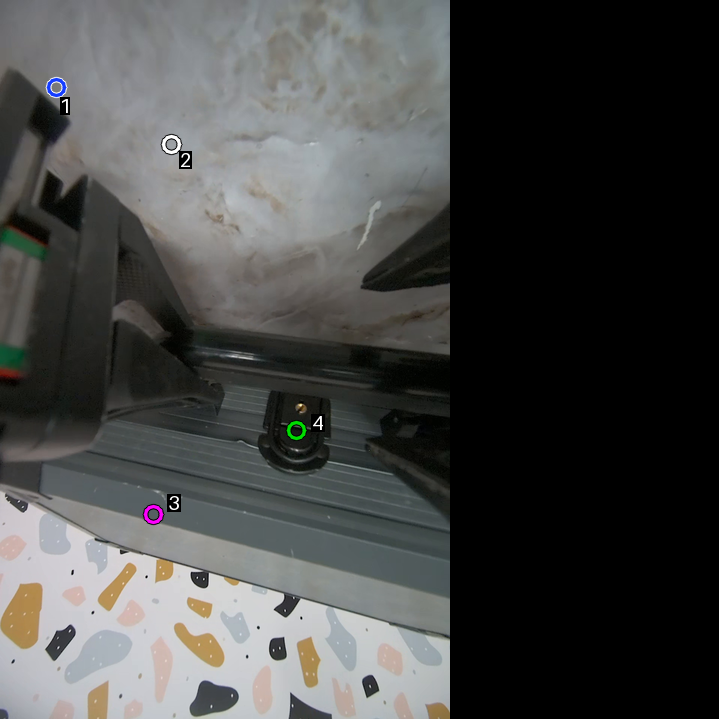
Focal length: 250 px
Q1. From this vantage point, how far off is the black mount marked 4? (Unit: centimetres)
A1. 13.0

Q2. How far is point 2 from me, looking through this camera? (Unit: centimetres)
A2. 9.7

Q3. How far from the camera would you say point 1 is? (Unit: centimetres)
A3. 9.3

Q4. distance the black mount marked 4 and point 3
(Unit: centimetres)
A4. 7.6

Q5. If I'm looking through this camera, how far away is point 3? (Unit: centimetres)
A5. 11.9

